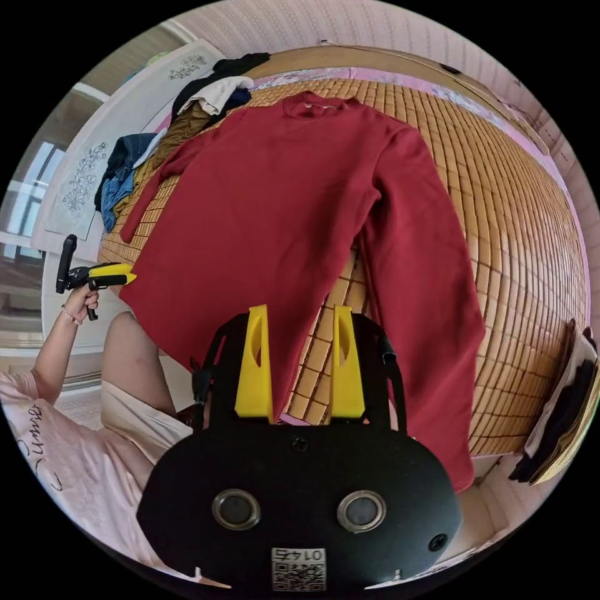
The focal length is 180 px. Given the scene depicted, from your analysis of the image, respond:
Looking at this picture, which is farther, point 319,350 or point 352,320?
point 319,350

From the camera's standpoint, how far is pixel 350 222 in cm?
19.2

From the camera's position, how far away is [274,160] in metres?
0.24

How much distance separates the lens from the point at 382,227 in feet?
0.62

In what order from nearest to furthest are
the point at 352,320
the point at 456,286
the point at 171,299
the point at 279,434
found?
the point at 279,434 → the point at 352,320 → the point at 456,286 → the point at 171,299

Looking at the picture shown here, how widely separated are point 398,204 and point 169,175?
0.59 meters

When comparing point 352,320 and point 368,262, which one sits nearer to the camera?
point 352,320

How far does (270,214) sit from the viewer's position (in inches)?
9.09

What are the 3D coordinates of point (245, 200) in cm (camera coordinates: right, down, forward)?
(-8.9, -16.9, 24.4)

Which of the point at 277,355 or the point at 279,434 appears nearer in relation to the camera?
the point at 279,434

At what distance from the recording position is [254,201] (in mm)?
239

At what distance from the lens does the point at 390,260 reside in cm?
18.7

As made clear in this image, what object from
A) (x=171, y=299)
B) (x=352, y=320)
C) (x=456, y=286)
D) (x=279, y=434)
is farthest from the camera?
(x=171, y=299)

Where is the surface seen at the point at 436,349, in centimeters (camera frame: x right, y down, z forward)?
(16.2, 5.3, 16.9)

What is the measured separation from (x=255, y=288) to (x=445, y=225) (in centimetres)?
26.9

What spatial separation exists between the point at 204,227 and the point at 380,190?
11.22 inches

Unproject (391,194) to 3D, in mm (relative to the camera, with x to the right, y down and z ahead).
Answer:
(116, -143, 181)

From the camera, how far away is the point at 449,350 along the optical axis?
163mm

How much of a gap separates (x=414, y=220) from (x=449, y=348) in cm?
16.2

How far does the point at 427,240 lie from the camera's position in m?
0.17

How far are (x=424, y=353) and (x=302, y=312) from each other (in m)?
0.16

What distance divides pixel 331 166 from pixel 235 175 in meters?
0.17

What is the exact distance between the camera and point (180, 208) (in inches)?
11.11
